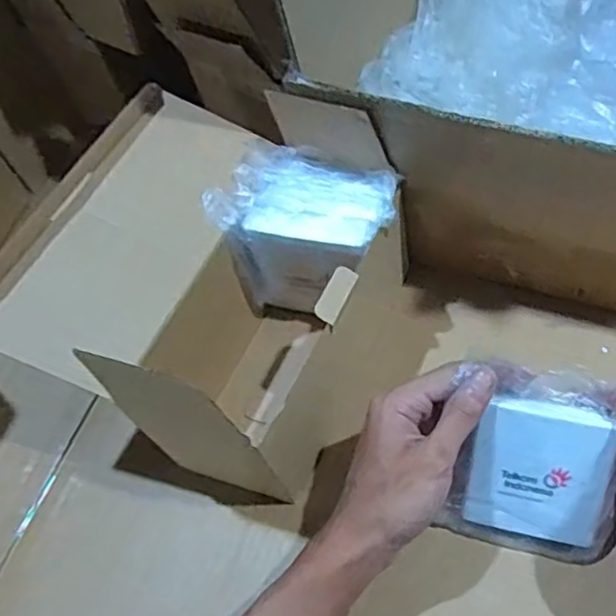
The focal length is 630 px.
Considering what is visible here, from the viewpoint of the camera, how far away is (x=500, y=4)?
19.77 inches

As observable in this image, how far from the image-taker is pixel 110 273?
459mm

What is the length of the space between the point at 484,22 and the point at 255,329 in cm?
30.6

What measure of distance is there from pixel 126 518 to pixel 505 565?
253 mm

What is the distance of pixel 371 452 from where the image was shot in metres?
0.349

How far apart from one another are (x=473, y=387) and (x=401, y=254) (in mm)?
174

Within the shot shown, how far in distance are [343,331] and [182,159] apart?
16.6 centimetres

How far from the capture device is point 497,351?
0.459 m

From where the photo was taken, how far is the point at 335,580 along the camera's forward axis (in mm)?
328

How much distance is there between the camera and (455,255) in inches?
18.83

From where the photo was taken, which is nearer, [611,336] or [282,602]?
[282,602]

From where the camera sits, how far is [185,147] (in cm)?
50.2

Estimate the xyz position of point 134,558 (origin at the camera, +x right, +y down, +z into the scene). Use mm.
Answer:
(-108, 167, 432)

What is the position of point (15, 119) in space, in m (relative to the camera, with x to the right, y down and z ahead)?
(-0.225, -0.146, 0.614)

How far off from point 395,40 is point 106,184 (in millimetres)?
244

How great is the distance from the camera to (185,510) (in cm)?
44.1

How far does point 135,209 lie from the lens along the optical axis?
1.553 feet

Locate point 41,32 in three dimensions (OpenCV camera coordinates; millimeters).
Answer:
(-200, -213, 607)
